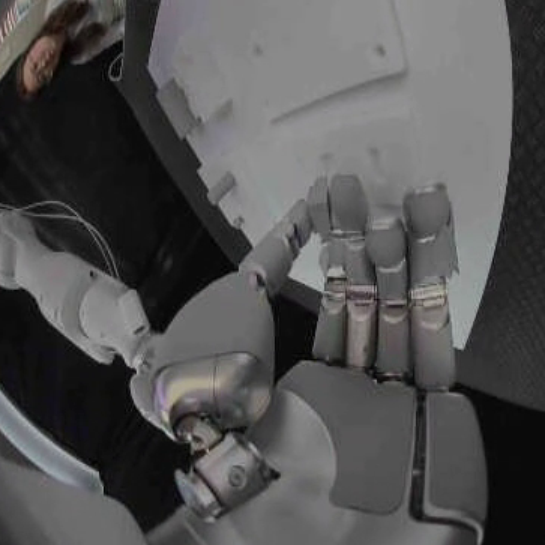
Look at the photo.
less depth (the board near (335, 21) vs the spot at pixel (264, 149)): board near (335, 21)
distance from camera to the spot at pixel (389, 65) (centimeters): 6.2
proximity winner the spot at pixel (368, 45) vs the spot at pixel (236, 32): spot at pixel (368, 45)
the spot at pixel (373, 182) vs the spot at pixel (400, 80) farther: spot at pixel (373, 182)
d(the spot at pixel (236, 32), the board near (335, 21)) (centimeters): 8.3
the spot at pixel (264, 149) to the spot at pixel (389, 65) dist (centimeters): 13.1
